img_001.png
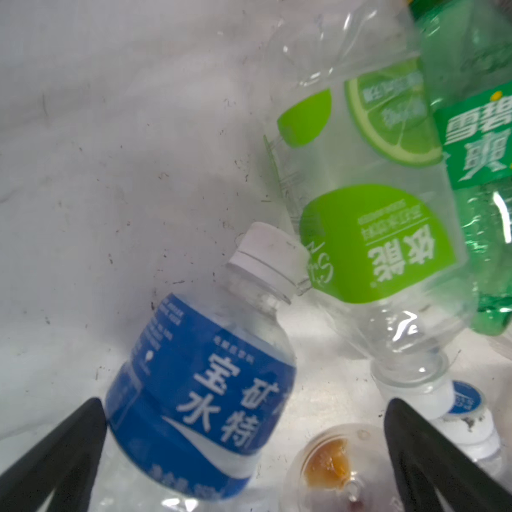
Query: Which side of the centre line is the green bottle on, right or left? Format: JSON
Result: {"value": "right"}
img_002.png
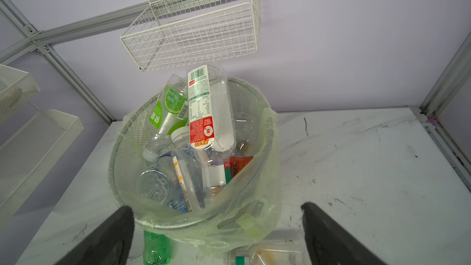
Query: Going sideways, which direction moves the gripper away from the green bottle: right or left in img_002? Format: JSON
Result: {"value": "right"}
